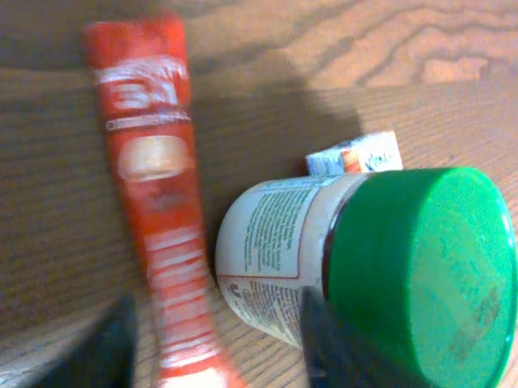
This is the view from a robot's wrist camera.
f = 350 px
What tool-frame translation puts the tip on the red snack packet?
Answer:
Left 2.8 centimetres; up 6.3 centimetres; forward 6.4 centimetres.
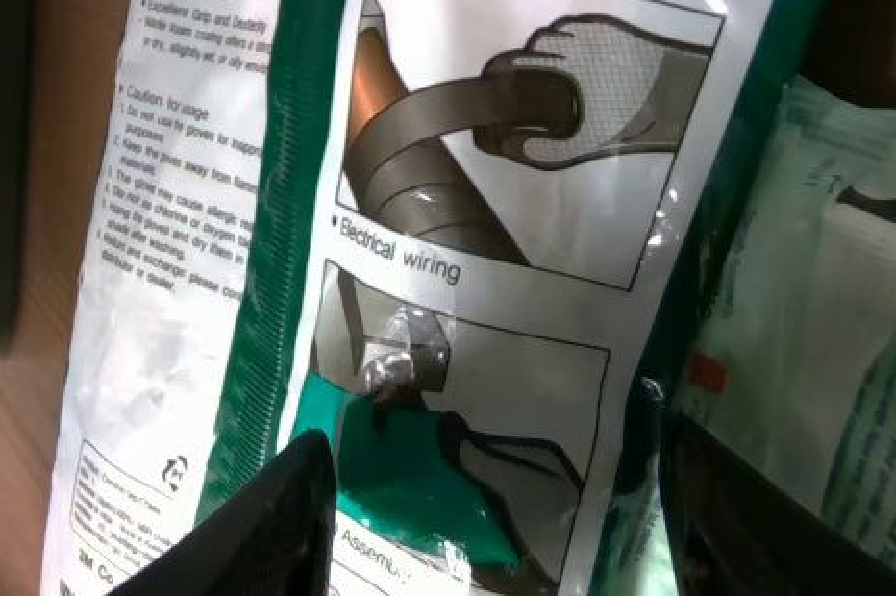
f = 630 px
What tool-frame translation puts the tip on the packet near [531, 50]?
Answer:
Right 0.6 centimetres; up 6.1 centimetres; forward 0.7 centimetres.
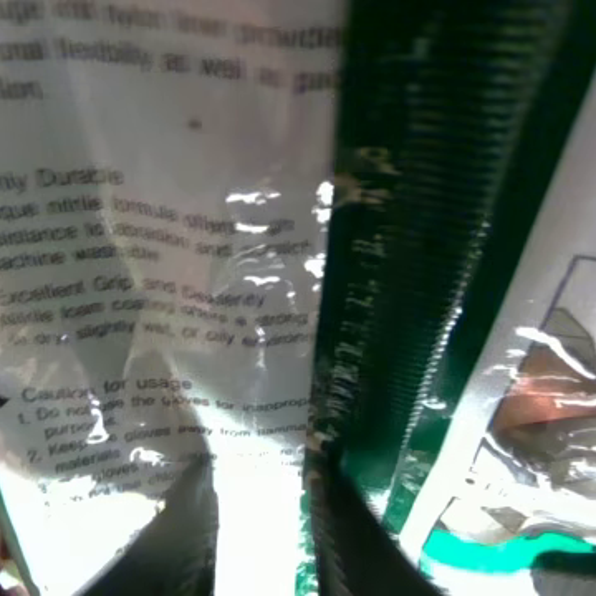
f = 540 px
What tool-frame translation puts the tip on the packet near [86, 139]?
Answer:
Left 2.0 centimetres; up 6.1 centimetres; back 0.2 centimetres.
